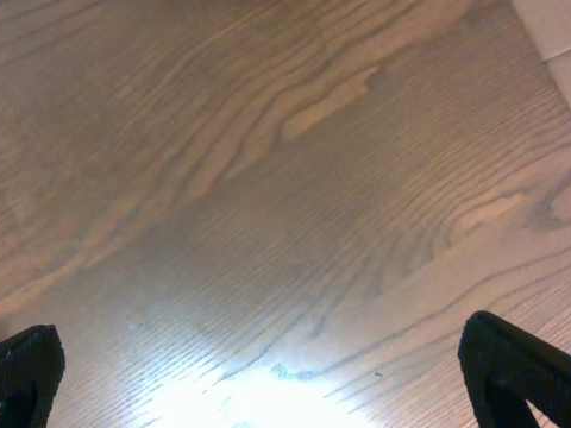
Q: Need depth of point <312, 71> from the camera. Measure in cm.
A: 37.9 cm
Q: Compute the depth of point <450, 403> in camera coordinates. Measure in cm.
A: 41.5 cm
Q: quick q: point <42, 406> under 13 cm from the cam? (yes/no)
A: Yes
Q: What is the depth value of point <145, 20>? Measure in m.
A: 0.350 m
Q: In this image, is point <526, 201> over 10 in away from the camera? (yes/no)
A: Yes
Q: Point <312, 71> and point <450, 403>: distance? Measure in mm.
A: 365 mm
